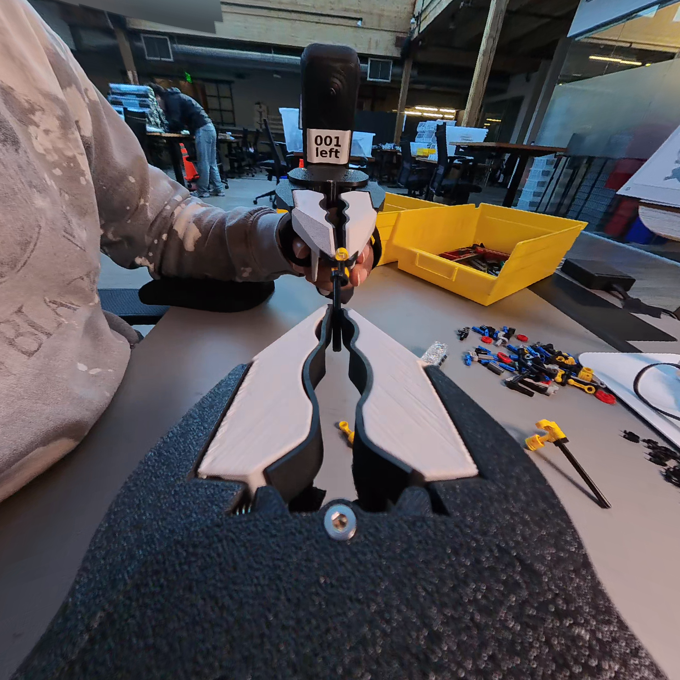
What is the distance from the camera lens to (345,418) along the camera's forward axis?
24.7cm

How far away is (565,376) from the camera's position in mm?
303

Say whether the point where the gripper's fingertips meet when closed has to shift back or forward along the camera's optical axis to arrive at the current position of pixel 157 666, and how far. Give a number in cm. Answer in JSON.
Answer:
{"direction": "back", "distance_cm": 11.5}

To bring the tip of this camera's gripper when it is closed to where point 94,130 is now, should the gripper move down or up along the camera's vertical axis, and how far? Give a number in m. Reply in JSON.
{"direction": "up", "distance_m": 0.190}

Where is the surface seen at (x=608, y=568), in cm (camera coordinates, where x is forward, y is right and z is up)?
(16.7, 15.7, -13.3)

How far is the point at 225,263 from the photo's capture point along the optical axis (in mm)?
388

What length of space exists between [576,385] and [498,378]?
0.257ft

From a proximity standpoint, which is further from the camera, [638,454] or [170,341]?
[170,341]

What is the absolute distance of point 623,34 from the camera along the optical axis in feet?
12.006

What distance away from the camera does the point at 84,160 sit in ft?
0.832

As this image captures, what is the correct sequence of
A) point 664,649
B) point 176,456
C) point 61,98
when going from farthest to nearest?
point 61,98 > point 664,649 > point 176,456

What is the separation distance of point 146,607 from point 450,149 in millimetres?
4577

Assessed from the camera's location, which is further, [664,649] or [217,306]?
[217,306]

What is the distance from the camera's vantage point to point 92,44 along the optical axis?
478.1 centimetres

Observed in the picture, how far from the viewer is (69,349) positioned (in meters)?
0.218

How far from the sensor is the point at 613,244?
3653 mm

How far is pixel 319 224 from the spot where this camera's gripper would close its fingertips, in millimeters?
70

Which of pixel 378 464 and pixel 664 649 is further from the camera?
pixel 664 649

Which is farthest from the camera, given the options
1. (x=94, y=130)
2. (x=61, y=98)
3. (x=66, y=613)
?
(x=94, y=130)

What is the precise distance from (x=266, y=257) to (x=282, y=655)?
1.194 feet

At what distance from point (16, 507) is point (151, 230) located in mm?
304

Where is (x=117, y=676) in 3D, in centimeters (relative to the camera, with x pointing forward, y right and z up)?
(3.6, -2.8, -4.3)

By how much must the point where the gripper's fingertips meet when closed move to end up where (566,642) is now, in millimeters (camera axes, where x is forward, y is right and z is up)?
(-113, 31, -56)

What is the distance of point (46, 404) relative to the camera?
18.7cm

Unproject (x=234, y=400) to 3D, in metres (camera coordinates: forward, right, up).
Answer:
(0.083, -0.031, -0.017)

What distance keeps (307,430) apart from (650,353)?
0.495 metres

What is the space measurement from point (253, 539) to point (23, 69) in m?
0.351
